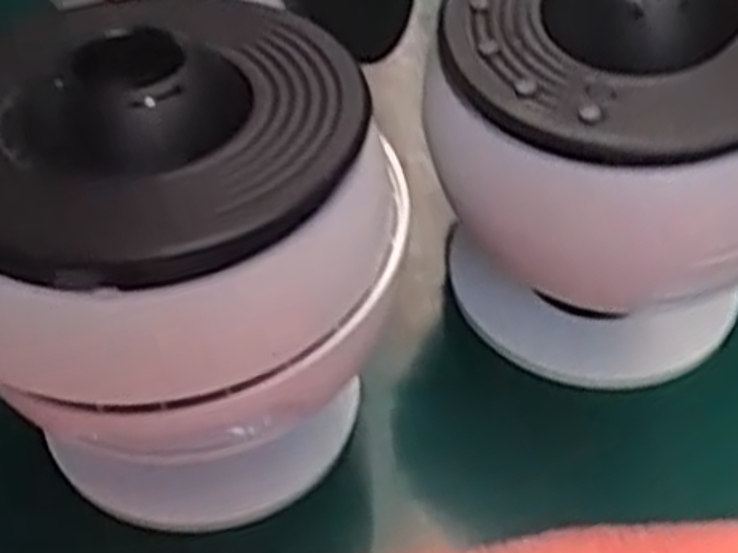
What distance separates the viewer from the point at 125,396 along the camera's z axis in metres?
0.24

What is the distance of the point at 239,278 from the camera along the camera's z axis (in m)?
0.23

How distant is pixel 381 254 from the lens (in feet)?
0.87

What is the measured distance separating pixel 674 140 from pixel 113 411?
14.3cm

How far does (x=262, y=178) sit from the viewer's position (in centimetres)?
23.8

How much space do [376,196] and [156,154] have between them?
0.05 m

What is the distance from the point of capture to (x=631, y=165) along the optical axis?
0.882 ft

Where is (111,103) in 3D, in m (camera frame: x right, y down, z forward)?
(-0.054, -0.037, 0.239)

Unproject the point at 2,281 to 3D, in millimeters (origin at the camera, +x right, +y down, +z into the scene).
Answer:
(-75, 1, 231)

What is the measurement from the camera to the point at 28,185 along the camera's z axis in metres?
0.23

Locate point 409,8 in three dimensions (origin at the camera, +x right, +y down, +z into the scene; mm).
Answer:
(14, -95, 401)

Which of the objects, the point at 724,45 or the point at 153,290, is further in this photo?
the point at 724,45

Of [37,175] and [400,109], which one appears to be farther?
[400,109]

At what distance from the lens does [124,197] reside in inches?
8.99

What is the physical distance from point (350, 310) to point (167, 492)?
0.278 ft

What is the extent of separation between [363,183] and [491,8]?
7.3 cm

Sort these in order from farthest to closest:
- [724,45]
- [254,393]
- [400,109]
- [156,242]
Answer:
[400,109]
[724,45]
[254,393]
[156,242]

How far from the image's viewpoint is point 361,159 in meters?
0.26

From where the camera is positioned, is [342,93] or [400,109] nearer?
[342,93]

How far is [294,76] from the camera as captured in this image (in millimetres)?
262

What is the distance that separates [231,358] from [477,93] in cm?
9.1

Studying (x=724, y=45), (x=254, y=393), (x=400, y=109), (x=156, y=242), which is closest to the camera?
(x=156, y=242)

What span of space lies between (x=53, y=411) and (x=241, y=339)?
49mm
